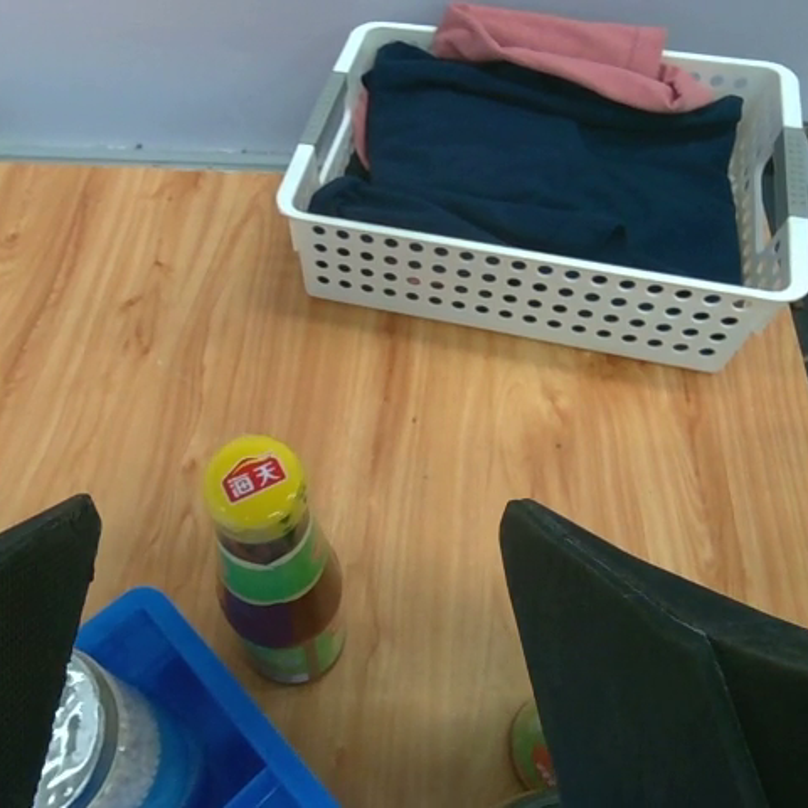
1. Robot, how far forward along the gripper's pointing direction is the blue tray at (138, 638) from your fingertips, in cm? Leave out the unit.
4.6
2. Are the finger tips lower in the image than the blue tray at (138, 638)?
no
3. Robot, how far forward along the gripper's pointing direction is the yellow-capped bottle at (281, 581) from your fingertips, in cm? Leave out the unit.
3.5
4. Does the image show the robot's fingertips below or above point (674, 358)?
below
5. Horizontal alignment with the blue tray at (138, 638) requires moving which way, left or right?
left
